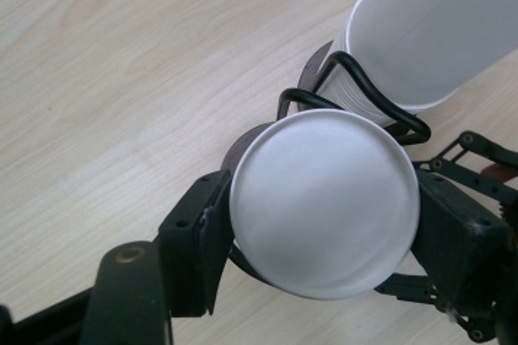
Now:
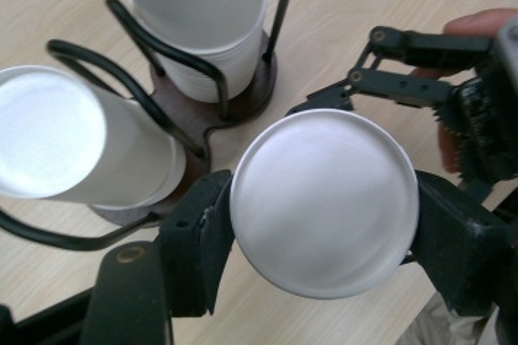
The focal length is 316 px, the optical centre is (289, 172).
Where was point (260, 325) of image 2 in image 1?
out of view
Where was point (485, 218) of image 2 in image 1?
on the gripper
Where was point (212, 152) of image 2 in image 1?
hidden
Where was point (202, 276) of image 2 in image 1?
on the gripper
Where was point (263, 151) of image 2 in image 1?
moved
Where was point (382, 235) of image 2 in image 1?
moved
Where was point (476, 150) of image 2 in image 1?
moved
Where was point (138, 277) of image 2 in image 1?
on the gripper
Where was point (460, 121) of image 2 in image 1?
moved
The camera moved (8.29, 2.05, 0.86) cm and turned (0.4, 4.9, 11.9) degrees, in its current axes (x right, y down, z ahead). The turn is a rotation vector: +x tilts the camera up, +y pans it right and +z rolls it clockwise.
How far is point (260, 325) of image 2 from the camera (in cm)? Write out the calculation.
Same point in image 1: out of view, so can't triangulate
Depth by eye: about 27.7 cm
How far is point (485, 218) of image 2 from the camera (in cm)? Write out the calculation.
Same point in image 1: it moves with the camera, so can't triangulate
Depth by eye: about 7.1 cm
